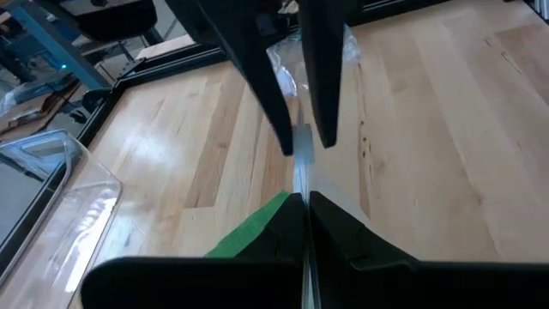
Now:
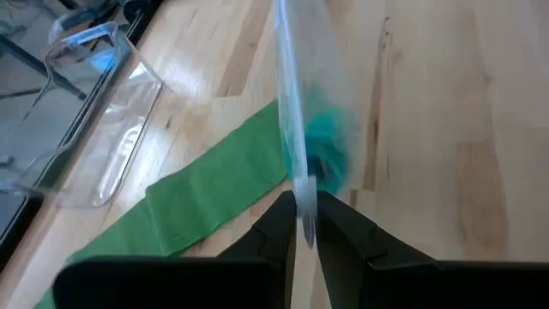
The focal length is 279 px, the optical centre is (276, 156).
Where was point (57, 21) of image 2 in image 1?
[12, 93]
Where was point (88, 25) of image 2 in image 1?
[47, 97]
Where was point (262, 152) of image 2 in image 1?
hidden
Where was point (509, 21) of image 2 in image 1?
[482, 132]
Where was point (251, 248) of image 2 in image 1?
on the gripper
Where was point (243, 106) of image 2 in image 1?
[216, 221]
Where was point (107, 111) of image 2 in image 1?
[54, 218]
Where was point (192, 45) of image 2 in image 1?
[157, 140]
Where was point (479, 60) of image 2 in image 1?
[464, 174]
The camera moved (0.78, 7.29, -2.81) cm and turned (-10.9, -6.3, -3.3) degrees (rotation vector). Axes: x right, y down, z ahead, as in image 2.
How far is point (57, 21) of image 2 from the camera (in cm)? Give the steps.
Match in image 1: (12, 93)
Lens distortion: small
With the camera's turn undone = (12, 93) rotated by (10.9, 6.3, 3.3) degrees = (56, 29)
Disparity in y = 29 - 21 = 8 px, too small to triangulate
Estimated depth ≈ 197.7 cm
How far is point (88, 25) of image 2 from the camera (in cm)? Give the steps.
Match in image 1: (47, 97)
Lens distortion: small
With the camera's turn undone = (47, 97) rotated by (10.9, 6.3, 3.3) degrees = (87, 33)
Disparity in y = 33 - 25 = 8 px, too small to triangulate
Estimated depth ≈ 177.5 cm
